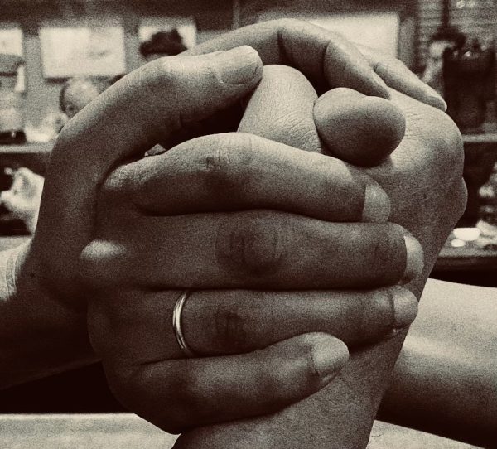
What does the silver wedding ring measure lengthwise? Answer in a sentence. Based on the photo, the length of the silver wedding ring is estimated at 0.8 in.
